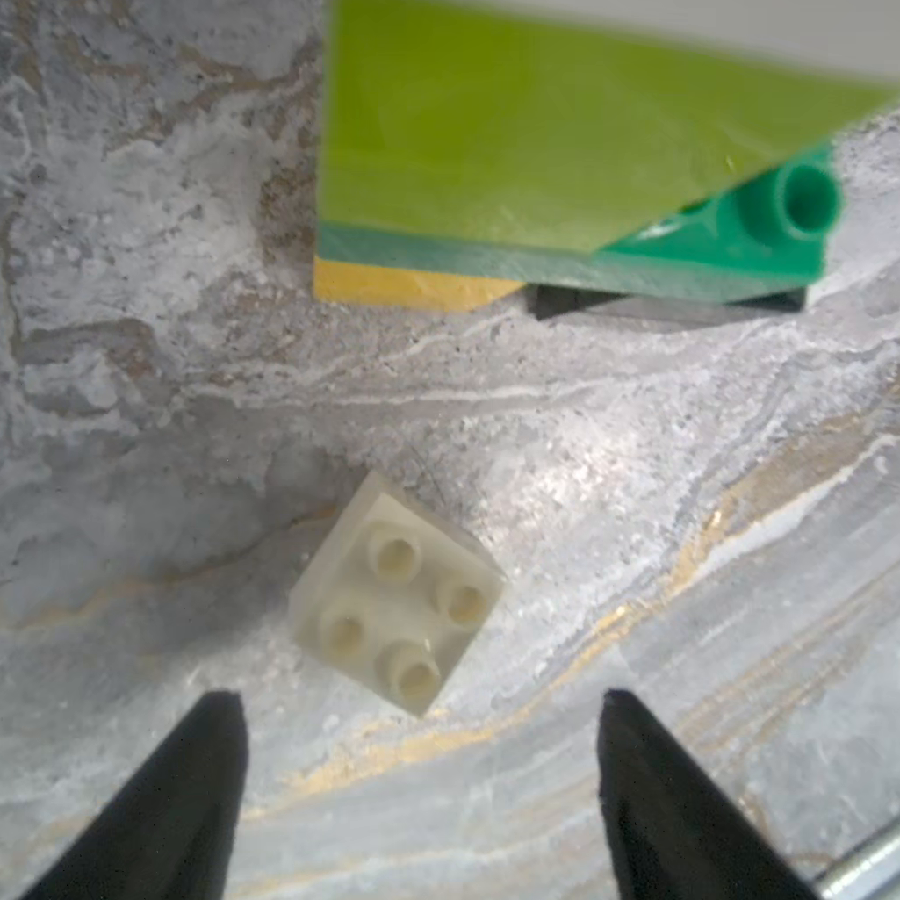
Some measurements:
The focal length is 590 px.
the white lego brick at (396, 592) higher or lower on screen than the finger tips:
Higher
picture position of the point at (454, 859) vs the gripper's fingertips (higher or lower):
Lower
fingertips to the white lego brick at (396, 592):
Left: 0.5cm, up: 0.7cm and forward: 2.2cm
